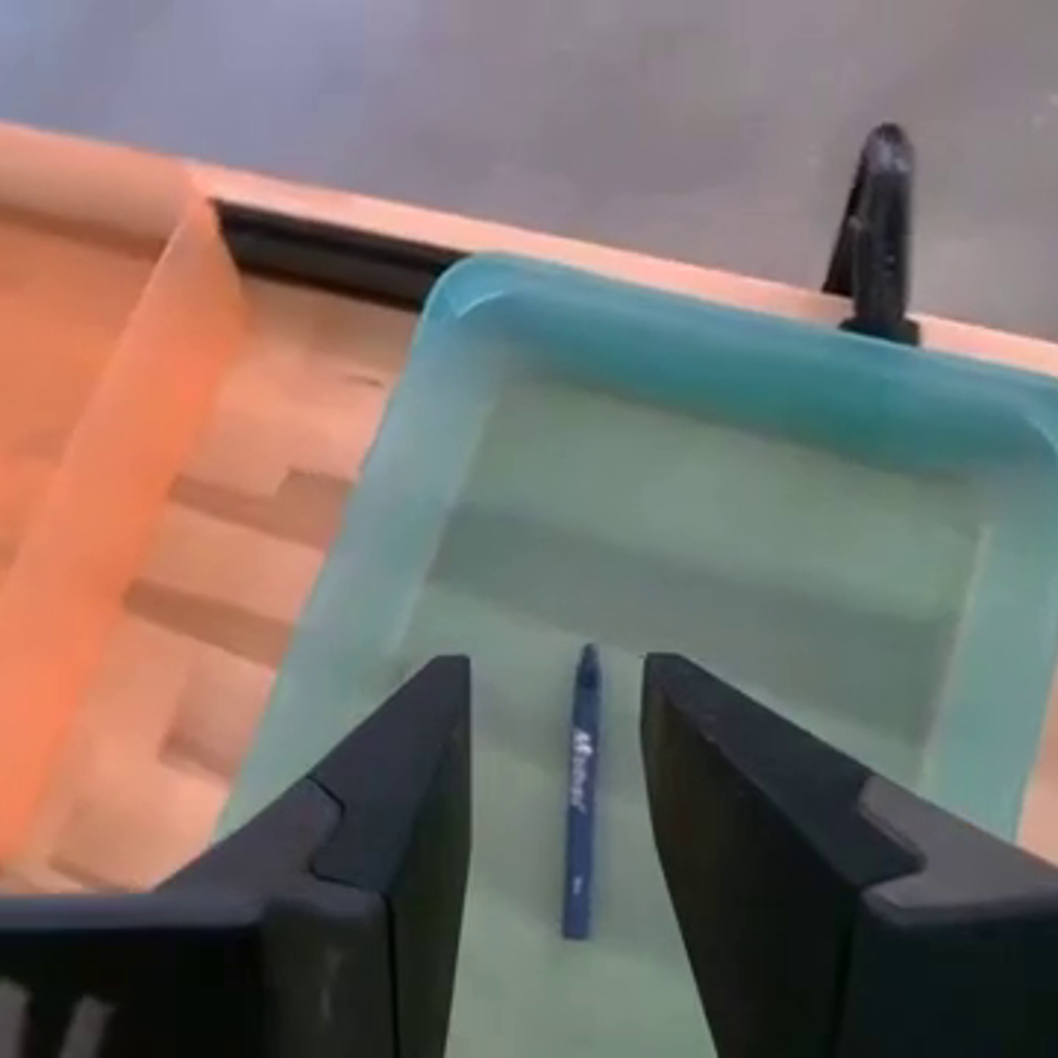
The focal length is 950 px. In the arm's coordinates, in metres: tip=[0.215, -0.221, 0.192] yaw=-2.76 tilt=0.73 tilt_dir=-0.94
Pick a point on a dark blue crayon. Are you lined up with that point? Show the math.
Dark blue crayon: at (580, 794)
Spot straight below the gripper: (655, 801)
Offset right in the picture: about -0.023 m
Offset up in the picture: about 0.002 m
Picture right, in the arm's axes = (cos(yaw), sin(yaw)) = (cos(-2.76), sin(-2.76)) = (-0.928, -0.372)
Picture up, in the arm's axes = (-sin(yaw), cos(yaw)) = (0.372, -0.928)
Move = offset right * picture right + offset up * picture up = -0.023 * (-0.928, -0.372) + 0.002 * (0.372, -0.928) = (0.022, 0.007) m
Goal = tip + move = (0.215, -0.221) + (0.022, 0.007) = (0.237, -0.214) m
Distance to move = sqrt(0.022^2 + 0.007^2) = 0.023 m
Lined up (within 0.02 m)? 0.023 >= 0.02, so no
